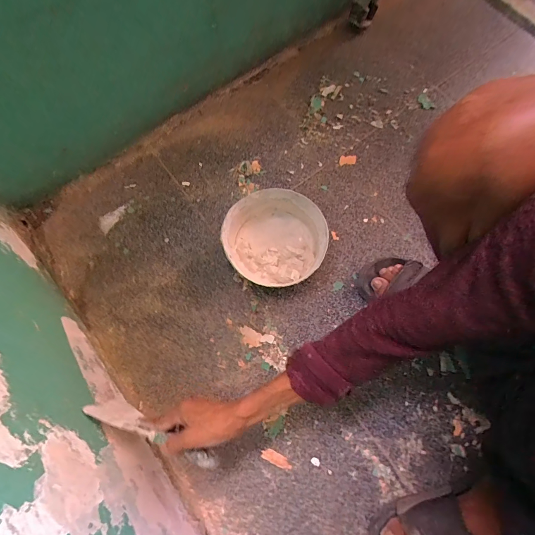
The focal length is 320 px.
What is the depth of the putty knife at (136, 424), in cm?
47.4
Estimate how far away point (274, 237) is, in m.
0.567
